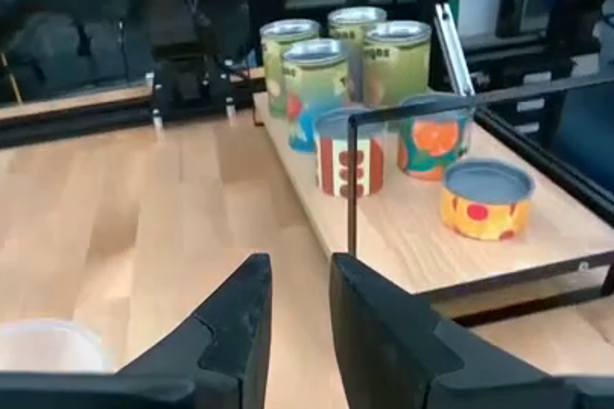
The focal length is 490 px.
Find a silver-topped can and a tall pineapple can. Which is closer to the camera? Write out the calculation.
Silver-topped can: pixel (316, 60), depth ≈ 47.0 cm
Tall pineapple can: pixel (286, 31), depth ≈ 55.6 cm
Depths: 47.0 < 55.6
Closer: silver-topped can
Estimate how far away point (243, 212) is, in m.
0.51
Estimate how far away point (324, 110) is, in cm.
47.2
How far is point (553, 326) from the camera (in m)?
0.34
